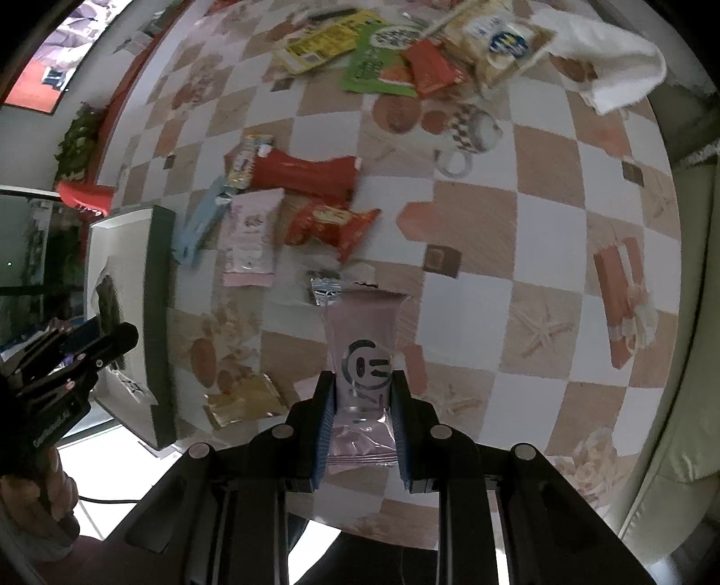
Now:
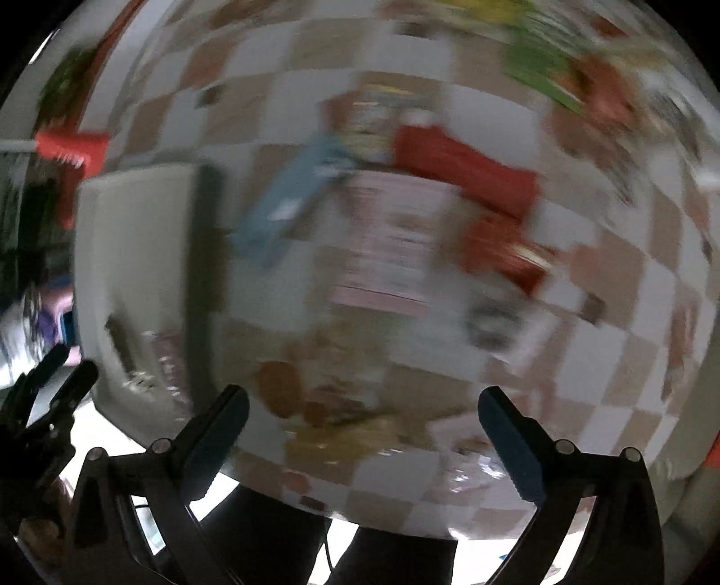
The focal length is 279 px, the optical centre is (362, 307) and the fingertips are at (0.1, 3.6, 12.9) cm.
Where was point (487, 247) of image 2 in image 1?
[300, 223]
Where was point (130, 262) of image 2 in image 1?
[120, 278]
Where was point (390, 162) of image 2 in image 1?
[249, 185]
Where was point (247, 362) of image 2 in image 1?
[185, 342]
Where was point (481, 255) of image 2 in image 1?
[298, 230]
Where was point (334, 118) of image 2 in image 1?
[227, 165]
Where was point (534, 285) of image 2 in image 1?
[345, 245]
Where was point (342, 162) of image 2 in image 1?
[228, 192]
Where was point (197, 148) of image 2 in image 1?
[162, 198]
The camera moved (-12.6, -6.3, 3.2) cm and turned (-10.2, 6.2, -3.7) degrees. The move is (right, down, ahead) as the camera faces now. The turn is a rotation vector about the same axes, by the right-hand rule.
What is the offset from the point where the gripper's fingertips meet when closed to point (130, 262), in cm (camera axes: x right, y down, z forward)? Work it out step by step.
Match in image 1: (120, 278)
Lens distortion: too large to triangulate
Depth ≈ 19.3 cm
Right of the camera ≈ -22.0 cm
Down from the camera ≈ -4.3 cm
Offset = (right, down, depth) - fingertips = (-22.0, -4.3, 19.3) - (0.1, 3.6, 12.9) = (-22.1, -7.9, 6.4) cm
Between the fingers? no
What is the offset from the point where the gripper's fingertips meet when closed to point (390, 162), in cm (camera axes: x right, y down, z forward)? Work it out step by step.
Match in image 1: (249, 185)
Lens distortion: too large to triangulate
Depth ≈ 15.2 cm
Right of the camera ≈ 1.7 cm
Down from the camera ≈ -8.8 cm
Offset = (right, down, depth) - fingertips = (1.7, -8.8, 15.2) - (0.1, 3.6, 12.9) = (1.6, -12.4, 2.3) cm
Between the fingers? no
